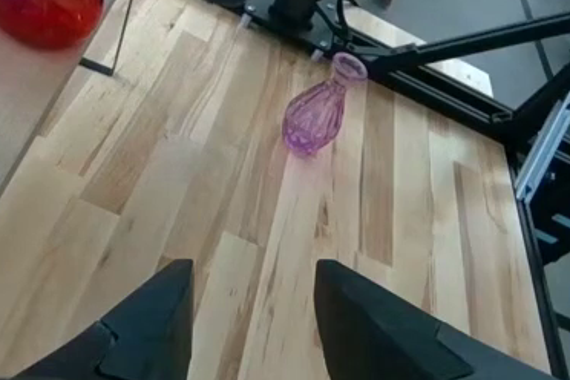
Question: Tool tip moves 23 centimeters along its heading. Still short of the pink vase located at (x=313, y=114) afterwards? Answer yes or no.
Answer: Yes

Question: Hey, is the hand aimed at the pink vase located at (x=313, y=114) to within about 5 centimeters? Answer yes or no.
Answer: No

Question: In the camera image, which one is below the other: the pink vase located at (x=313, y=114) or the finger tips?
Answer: The finger tips

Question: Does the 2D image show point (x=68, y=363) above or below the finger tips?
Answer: Below

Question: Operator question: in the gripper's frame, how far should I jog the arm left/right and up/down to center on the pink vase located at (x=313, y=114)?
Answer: Right: 8.9 centimeters / down: 4.1 centimeters

